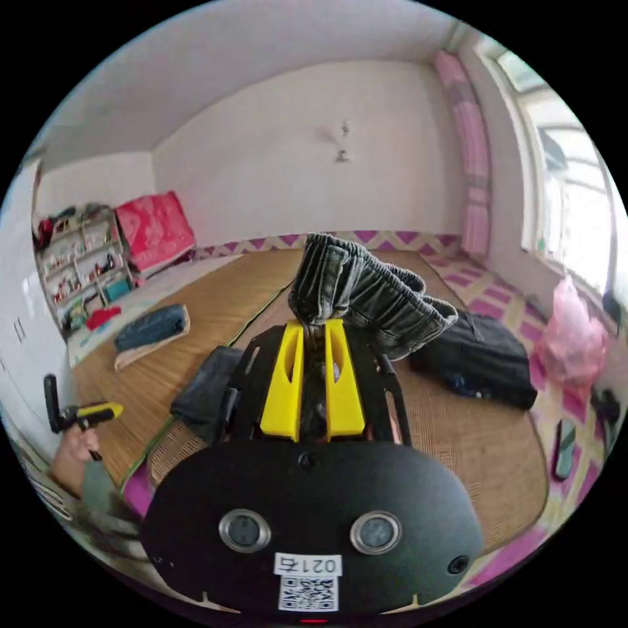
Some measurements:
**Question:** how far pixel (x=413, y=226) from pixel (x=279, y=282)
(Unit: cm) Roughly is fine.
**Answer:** 213cm

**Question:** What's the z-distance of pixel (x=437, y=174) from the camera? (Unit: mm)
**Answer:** 1769mm

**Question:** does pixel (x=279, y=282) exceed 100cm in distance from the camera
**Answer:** yes

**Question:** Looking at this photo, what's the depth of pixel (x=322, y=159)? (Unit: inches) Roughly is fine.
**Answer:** 82in

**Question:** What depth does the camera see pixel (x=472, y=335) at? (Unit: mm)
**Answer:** 578mm

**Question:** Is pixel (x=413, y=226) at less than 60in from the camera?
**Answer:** no

